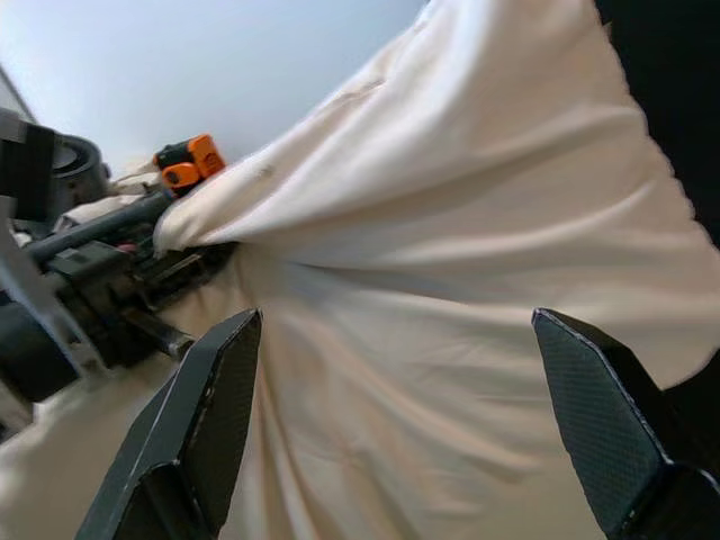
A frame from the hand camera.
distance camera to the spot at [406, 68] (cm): 18.1
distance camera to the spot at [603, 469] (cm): 7.9
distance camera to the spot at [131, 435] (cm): 6.9
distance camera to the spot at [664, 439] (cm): 6.7
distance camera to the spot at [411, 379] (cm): 20.8
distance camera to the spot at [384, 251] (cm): 19.1
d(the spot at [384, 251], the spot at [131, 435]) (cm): 13.3
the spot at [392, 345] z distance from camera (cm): 20.8
